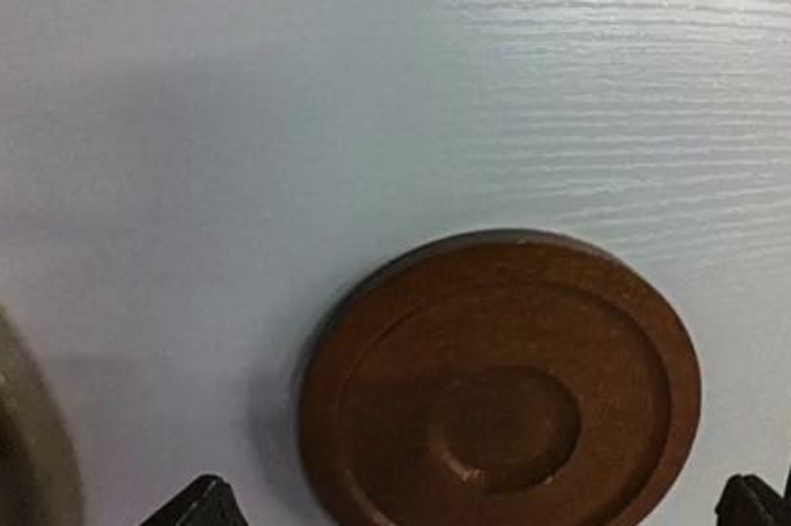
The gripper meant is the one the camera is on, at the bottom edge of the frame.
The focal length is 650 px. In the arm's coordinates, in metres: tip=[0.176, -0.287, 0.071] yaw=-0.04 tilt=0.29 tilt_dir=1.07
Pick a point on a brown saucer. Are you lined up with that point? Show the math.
Brown saucer: pixel (498, 403)
Going straight down, the gripper lands at: (449, 356)
Error right in the picture: about 0.013 m
Error up in the picture: about -0.017 m
Picture right, in the arm's axes = (cos(yaw), sin(yaw)) = (cos(-0.04), sin(-0.04)) = (0.999, -0.040)
Picture up, in the arm's axes = (-sin(yaw), cos(yaw)) = (0.040, 0.999)
Move = error right * picture right + error up * picture up = 0.013 * (0.999, -0.040) + (-0.017) * (0.040, 0.999) = (0.012, -0.018) m
New position = tip + move = (0.176, -0.287) + (0.012, -0.018) = (0.188, -0.305) m
Distance to move = sqrt(0.012^2 + (-0.018)^2) = 0.022 m
Lined up (within 0.02 m)? 0.022 >= 0.02, so no
